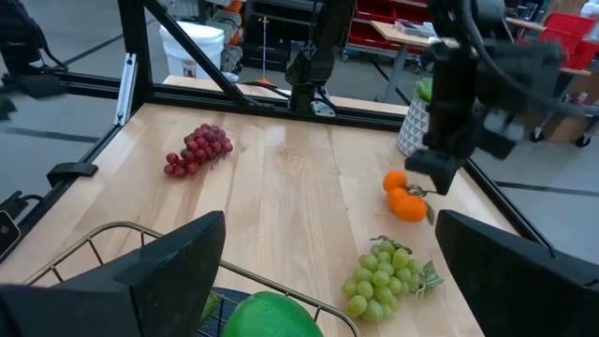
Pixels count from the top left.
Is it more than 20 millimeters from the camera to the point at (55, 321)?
yes
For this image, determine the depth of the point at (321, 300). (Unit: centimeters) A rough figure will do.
I'd say 36 centimeters.
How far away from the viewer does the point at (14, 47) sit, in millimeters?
600 millimeters or so.
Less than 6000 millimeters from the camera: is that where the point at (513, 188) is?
yes
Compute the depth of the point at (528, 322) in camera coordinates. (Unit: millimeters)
Estimated at 68 millimeters.
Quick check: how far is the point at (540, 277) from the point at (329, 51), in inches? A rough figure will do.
I get 24 inches.
